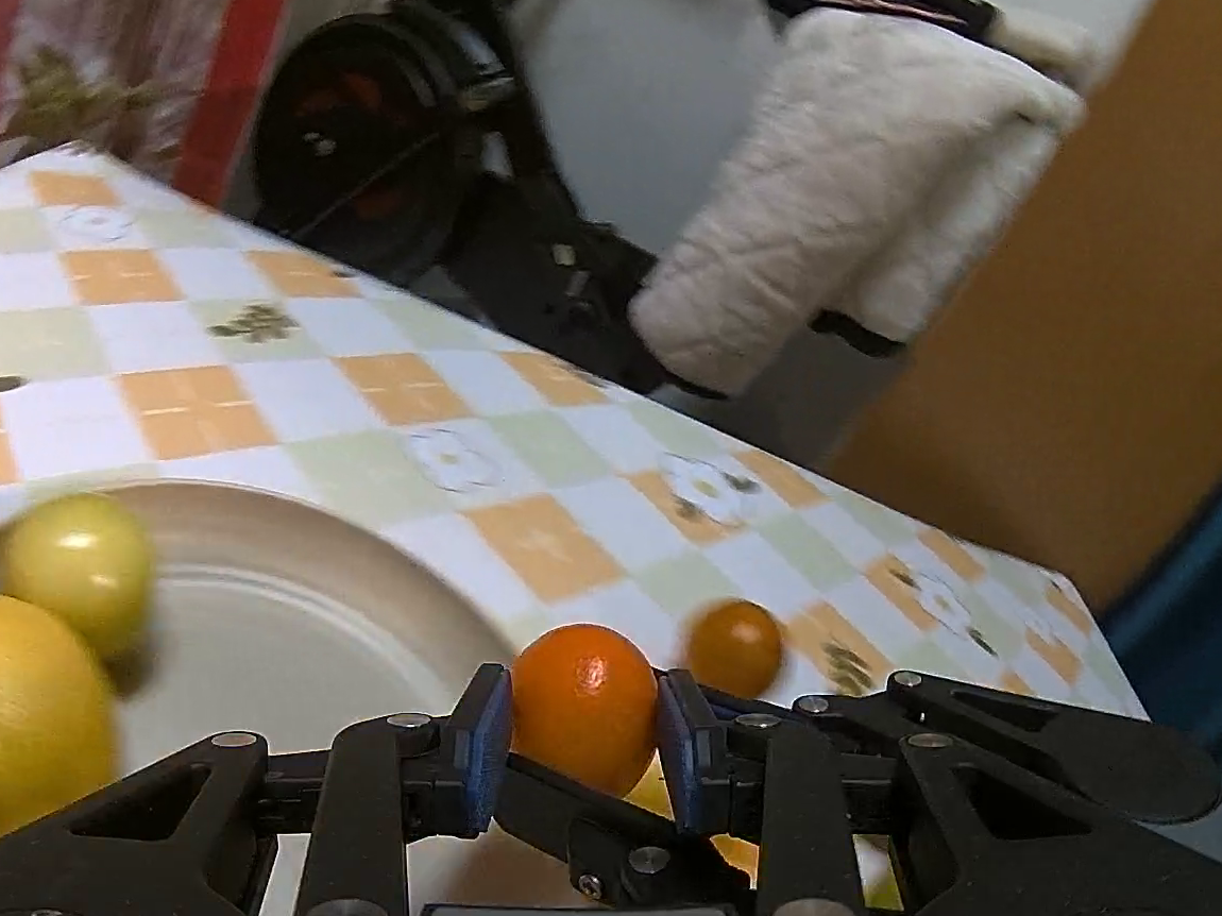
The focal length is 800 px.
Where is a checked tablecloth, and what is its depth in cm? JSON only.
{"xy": [196, 408], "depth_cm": 29.7}
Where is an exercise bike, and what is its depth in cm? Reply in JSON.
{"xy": [429, 111], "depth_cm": 104.6}
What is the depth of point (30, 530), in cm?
16.8
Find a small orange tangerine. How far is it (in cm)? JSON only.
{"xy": [586, 708], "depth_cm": 15.0}
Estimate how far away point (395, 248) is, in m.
1.189
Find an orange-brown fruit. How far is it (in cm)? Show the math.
Position in the image: (737, 647)
Edge pixels: (687, 631), (784, 662)
Span in the image = √((784 - 687)² + (662 - 631)²) = 102 px
True span ≈ 4.0 cm
Depth = focal length × true span / span in the image = 800 × 4.0 / 102 = 31.4 cm
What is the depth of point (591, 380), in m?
0.478
